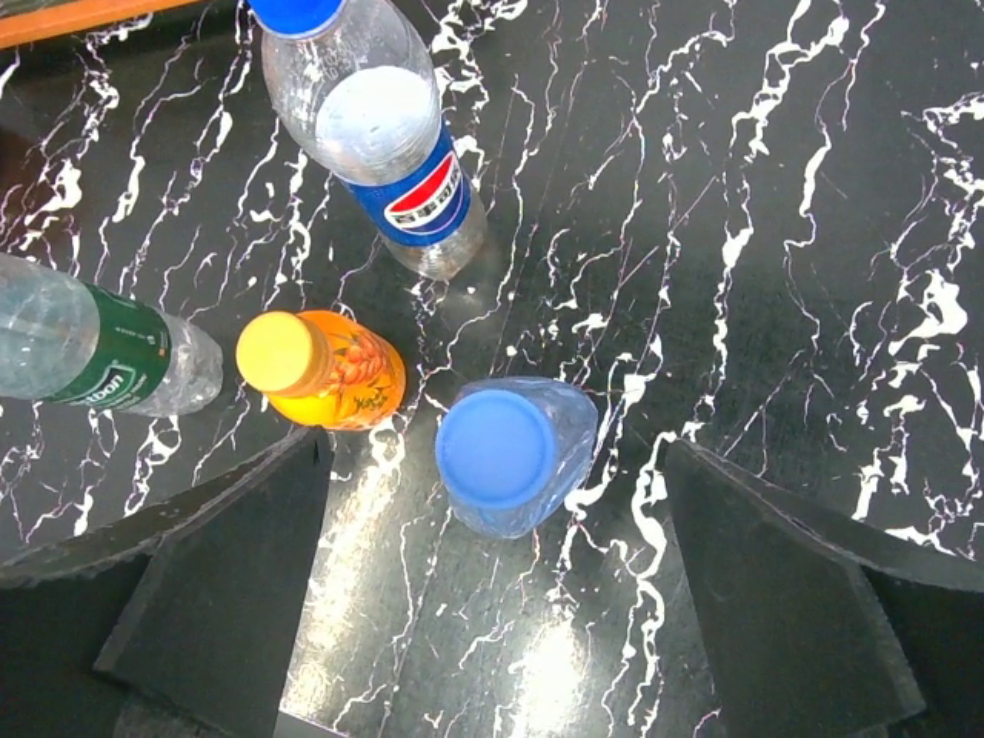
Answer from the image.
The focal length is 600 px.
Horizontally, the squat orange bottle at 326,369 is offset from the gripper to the left.
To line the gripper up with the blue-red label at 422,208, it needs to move 3.4 centimetres left.
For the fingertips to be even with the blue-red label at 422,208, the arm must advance 16.8 centimetres.
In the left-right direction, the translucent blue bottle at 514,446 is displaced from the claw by 0.6 centimetres right.
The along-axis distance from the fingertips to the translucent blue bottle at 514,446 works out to 0.6 centimetres.
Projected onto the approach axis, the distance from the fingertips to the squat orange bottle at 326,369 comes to 10.9 centimetres.
